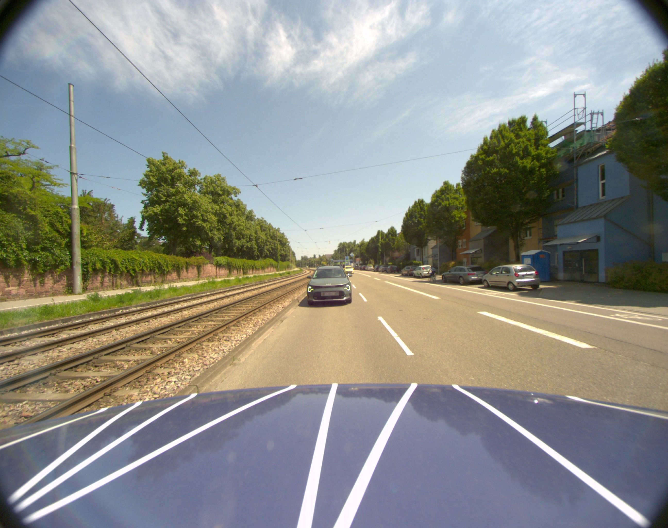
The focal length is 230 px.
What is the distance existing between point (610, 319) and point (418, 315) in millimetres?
5573

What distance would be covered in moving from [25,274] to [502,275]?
24971 millimetres

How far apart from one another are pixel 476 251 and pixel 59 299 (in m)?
32.7

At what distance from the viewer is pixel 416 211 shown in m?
40.3

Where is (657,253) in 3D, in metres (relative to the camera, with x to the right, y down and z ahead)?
(18.07, -0.75, 13.15)

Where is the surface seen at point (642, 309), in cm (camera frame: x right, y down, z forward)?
(1096, 152, 838)

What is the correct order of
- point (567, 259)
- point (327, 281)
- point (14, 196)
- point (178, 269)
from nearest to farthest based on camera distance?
point (327, 281), point (14, 196), point (567, 259), point (178, 269)

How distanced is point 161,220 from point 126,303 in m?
23.6

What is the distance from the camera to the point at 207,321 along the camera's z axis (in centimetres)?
785

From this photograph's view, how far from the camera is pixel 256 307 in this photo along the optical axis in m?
10.5

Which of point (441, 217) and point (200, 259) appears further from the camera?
point (441, 217)

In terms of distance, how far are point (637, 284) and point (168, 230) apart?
38.1 m

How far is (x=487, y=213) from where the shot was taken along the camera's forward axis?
64.9 feet

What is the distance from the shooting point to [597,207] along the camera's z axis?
15.1 m

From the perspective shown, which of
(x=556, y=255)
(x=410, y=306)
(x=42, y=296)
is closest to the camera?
(x=410, y=306)

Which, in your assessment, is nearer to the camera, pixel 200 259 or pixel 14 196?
pixel 14 196

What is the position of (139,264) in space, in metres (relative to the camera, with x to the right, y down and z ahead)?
(-14.64, -0.16, 17.52)

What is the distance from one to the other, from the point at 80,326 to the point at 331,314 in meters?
8.07

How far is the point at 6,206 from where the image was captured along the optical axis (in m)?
10.8

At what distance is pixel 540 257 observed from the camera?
53.1ft

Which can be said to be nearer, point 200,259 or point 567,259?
point 567,259

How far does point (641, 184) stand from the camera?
1348 centimetres

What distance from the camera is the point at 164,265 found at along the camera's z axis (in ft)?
66.4
